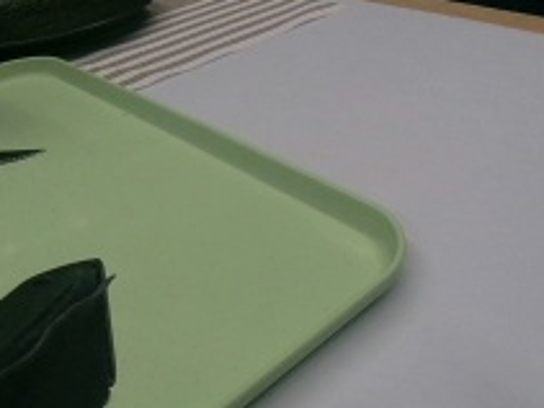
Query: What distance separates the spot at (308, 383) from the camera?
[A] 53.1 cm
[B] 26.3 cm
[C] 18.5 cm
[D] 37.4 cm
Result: C
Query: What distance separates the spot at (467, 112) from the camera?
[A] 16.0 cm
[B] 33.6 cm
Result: B
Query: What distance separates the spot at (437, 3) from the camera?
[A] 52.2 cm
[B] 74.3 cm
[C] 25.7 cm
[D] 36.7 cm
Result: A
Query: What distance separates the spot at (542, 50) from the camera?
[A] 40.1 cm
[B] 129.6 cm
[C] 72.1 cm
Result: A
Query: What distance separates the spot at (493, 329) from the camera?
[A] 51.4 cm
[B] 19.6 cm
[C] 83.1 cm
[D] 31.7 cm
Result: B
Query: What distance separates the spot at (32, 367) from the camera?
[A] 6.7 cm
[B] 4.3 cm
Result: A
